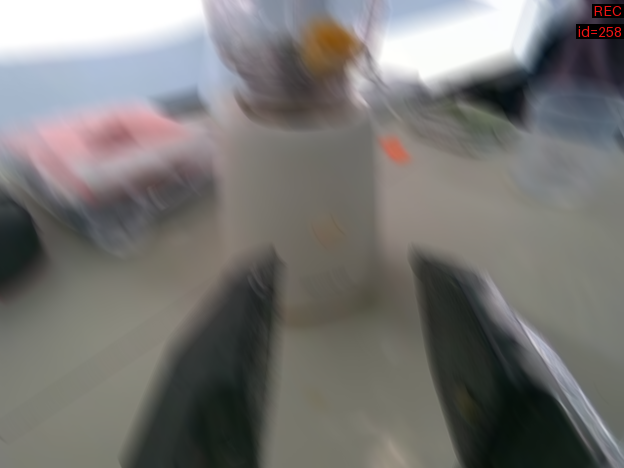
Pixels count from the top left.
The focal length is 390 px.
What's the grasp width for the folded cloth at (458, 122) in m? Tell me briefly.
The breadth of the folded cloth at (458, 122) is about 0.075 m.
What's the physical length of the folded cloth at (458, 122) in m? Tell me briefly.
The length of the folded cloth at (458, 122) is about 0.164 m.
